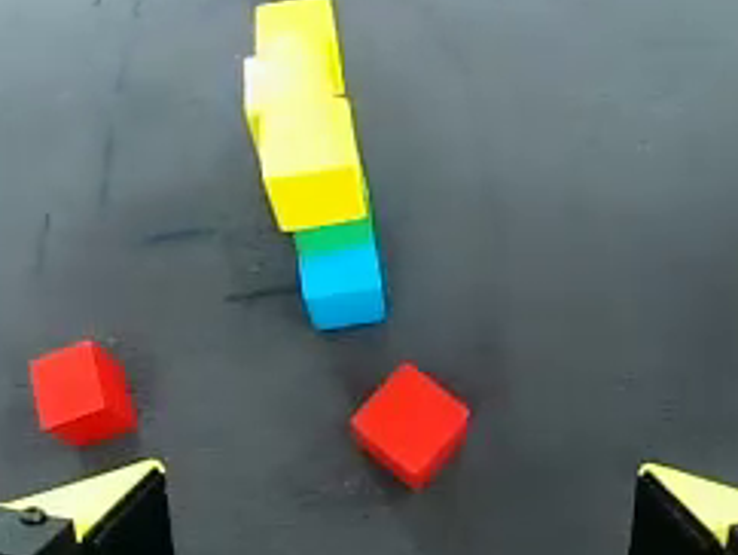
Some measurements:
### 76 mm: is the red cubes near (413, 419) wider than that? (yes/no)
no

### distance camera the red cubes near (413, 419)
0.214 m

